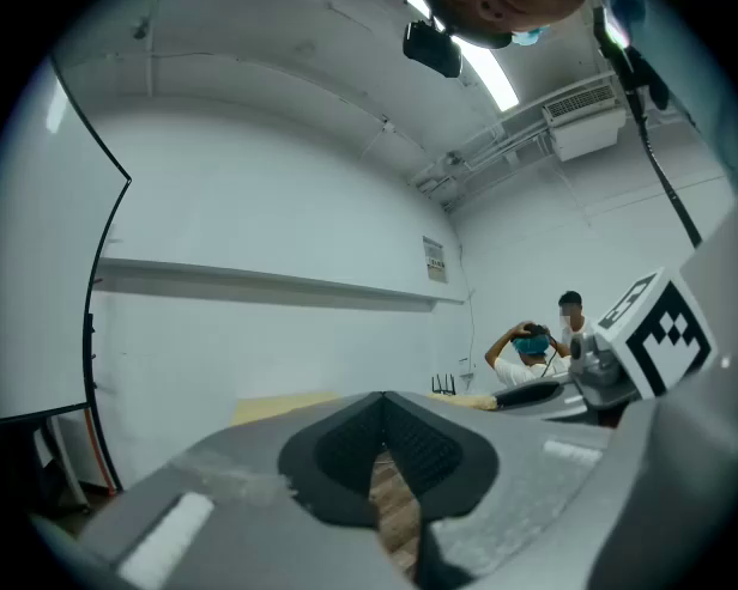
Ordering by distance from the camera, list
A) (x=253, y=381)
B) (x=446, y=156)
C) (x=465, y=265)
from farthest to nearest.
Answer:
(x=465, y=265), (x=446, y=156), (x=253, y=381)

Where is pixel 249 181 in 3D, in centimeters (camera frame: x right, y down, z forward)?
(-77.1, -73.6, 94.7)

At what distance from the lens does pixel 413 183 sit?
2013mm

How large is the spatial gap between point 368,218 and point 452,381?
1.76 meters

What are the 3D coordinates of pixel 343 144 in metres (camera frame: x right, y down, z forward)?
(-0.269, -1.518, 1.515)

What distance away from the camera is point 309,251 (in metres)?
1.11

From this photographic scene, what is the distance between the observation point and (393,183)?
1.82m

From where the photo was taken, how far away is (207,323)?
80.9 cm

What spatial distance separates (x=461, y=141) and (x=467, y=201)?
953mm

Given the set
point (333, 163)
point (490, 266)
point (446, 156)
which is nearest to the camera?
point (333, 163)

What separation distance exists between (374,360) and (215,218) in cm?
142.4

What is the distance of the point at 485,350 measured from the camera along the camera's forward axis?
185.7cm

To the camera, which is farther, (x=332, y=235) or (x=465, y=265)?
(x=465, y=265)

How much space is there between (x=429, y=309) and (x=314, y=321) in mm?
1245

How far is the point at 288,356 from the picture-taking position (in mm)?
1030

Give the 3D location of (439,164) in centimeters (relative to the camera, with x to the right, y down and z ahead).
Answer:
(77.2, -147.5, 170.2)

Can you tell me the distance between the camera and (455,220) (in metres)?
2.38

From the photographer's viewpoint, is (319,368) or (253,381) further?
(319,368)

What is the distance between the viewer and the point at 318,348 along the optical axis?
3.761ft

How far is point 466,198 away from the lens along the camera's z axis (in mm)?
2189

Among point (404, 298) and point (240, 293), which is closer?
point (240, 293)

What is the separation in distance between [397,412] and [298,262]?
42.93 inches

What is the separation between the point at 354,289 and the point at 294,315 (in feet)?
1.57
